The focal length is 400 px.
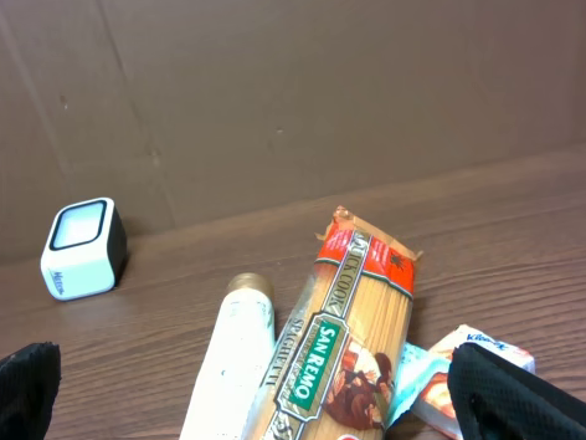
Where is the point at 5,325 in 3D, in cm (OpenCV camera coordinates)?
(-36.2, 13.3, 47.0)

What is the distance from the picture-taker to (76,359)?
0.390 m

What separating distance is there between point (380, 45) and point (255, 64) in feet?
0.551

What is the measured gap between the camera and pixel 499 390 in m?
0.080

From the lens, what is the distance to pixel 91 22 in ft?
1.659

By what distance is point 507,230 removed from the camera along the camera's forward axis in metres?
0.461

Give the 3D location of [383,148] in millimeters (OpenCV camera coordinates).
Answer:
(130, -105, 608)

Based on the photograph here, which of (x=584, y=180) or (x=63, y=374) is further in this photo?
(x=584, y=180)

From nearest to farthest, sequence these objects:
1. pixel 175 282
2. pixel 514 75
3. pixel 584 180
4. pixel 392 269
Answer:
pixel 392 269, pixel 175 282, pixel 584 180, pixel 514 75

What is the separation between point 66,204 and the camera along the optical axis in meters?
0.616

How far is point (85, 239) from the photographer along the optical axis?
49.5cm

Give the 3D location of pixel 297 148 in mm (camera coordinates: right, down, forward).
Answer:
(5, -106, 600)

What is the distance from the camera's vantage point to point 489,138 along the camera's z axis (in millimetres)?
612

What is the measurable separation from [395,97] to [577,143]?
0.919 feet

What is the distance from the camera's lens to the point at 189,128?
1.891 ft

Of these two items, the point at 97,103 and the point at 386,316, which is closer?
the point at 386,316

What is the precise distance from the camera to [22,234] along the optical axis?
63.4 centimetres

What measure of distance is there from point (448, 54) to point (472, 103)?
7.9 cm

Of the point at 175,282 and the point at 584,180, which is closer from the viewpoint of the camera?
the point at 175,282

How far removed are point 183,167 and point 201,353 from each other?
0.321 meters

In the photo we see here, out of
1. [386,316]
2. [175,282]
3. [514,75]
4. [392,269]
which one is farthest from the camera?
[514,75]

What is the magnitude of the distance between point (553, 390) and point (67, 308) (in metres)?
0.525

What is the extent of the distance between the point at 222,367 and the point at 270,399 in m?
0.082
